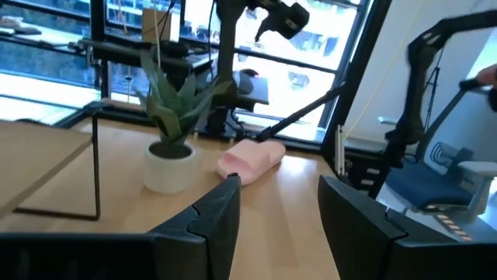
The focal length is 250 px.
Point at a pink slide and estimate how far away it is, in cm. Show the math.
Location: (251, 156)
Endpoints: (238, 142), (262, 173)
Span in pixels = sqrt((262 - 238)^2 + (173 - 142)^2) = 39 px
Real span ≈ 9.8 cm
Depth = focal length * real span / span in pixels = 250 * 9.8 / 39 = 62.8 cm
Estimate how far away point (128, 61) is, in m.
1.01
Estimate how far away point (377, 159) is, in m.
0.81
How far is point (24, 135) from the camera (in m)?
0.30
